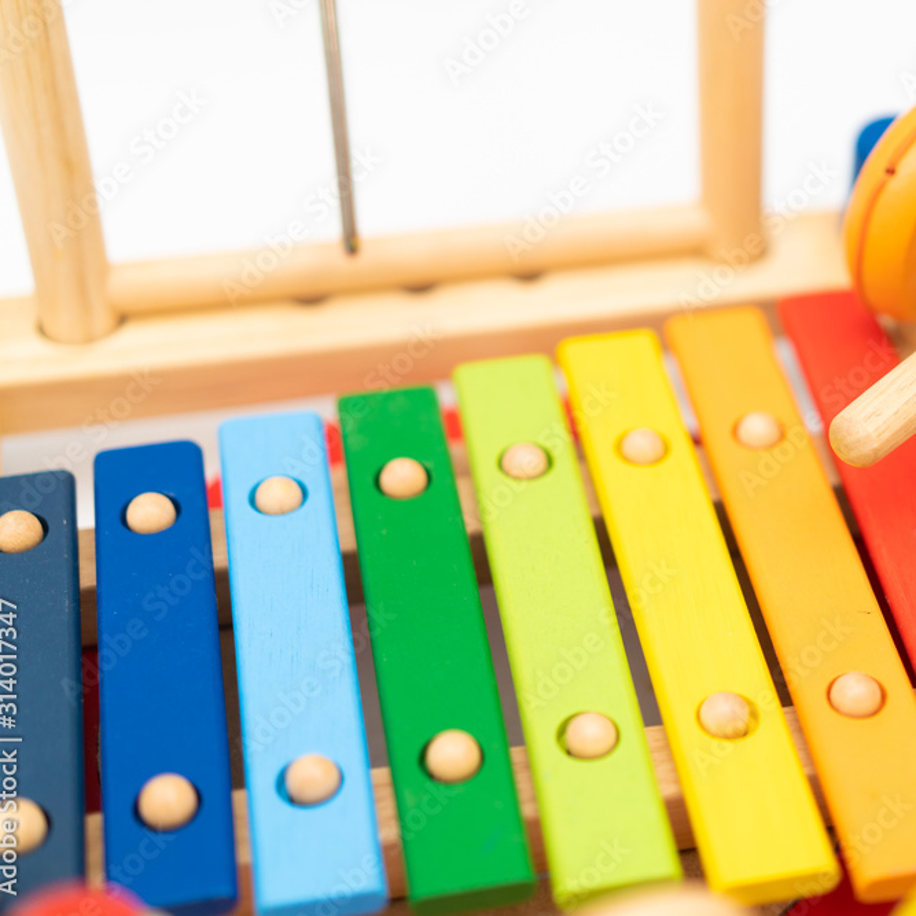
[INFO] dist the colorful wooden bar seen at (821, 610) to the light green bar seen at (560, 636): 5.7 centimetres
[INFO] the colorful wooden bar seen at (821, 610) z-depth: 50.4 centimetres
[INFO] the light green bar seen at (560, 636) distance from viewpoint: 49.4 centimetres
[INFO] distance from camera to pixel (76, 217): 56.7 centimetres
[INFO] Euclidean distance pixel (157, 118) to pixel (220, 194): 3.9 centimetres
